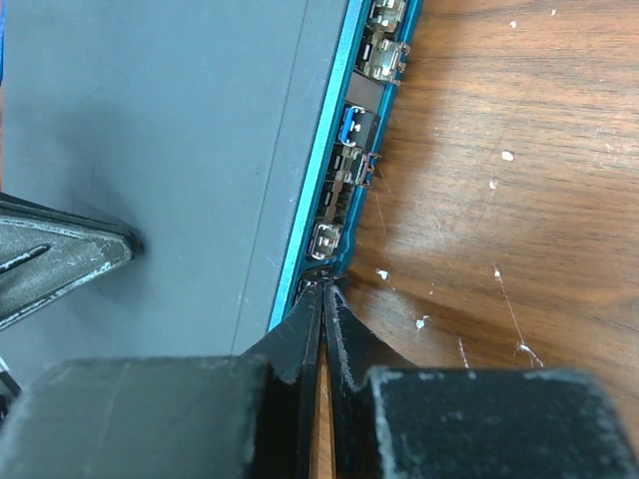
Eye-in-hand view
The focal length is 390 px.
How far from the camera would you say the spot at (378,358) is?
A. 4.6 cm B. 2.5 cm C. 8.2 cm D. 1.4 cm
C
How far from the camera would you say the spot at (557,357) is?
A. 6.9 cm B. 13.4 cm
B
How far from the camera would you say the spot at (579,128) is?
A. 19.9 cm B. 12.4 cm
B
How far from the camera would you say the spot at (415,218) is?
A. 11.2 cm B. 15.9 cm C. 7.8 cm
B
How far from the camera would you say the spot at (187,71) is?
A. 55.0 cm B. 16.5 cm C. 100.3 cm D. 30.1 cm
B
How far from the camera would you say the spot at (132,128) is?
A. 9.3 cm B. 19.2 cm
B
